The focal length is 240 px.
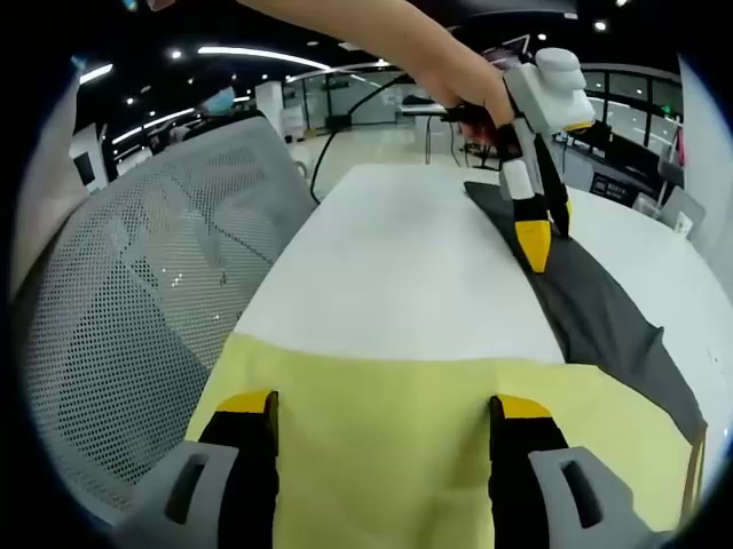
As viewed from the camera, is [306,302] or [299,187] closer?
[306,302]

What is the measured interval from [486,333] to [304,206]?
0.870 ft

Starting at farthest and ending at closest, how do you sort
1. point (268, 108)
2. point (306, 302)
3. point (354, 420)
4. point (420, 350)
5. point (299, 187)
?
point (268, 108) > point (299, 187) > point (306, 302) > point (420, 350) > point (354, 420)

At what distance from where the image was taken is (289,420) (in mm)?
112

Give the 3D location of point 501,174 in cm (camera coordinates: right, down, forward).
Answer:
(10.5, -9.7, 17.6)

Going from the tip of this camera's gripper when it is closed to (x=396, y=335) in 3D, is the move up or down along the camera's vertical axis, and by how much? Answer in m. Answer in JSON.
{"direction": "up", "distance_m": 0.024}

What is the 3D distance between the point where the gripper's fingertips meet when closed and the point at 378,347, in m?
0.03

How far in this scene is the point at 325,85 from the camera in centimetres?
413.9

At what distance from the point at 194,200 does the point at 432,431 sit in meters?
0.25

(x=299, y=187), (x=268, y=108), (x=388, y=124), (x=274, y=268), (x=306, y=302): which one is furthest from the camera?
(x=388, y=124)

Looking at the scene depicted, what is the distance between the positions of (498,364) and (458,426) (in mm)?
47

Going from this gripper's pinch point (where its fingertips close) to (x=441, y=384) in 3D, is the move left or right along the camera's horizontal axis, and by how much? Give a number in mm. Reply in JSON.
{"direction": "right", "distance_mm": 23}

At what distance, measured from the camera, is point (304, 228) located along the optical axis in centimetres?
26.7

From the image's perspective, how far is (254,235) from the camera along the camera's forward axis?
21.9 cm

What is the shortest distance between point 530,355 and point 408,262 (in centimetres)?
12.5

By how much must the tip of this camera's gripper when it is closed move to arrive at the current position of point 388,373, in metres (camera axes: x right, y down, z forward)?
(-0.006, -0.005, 0.006)

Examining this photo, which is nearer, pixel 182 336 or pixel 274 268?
pixel 182 336

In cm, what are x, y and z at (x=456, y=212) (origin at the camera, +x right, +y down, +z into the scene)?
(9.4, -9.1, 27.9)

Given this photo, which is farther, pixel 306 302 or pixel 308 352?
pixel 306 302

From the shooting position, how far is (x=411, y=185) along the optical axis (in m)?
0.35

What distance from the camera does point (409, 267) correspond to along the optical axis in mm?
203

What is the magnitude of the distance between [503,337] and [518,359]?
0.02 meters

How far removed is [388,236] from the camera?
24.1 cm

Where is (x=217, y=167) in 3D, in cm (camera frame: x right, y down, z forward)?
(-16.8, -12.3, 18.6)

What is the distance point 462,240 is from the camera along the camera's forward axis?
0.23m

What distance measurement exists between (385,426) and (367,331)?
0.06 metres

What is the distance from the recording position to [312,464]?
9.4 cm
